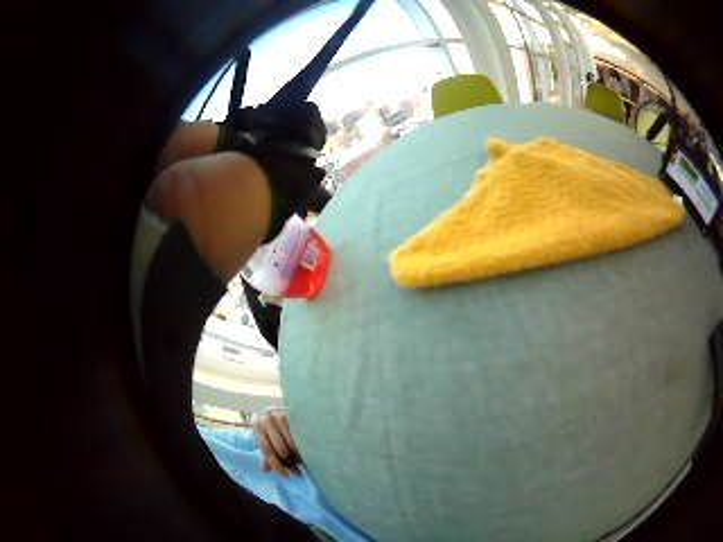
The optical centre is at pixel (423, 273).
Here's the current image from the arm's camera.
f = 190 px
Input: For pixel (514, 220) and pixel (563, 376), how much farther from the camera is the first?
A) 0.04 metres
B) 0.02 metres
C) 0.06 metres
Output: C
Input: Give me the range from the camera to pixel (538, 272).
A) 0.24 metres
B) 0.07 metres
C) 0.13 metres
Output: C
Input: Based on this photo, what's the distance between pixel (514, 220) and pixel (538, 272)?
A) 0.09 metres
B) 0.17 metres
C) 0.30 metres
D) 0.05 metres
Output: D
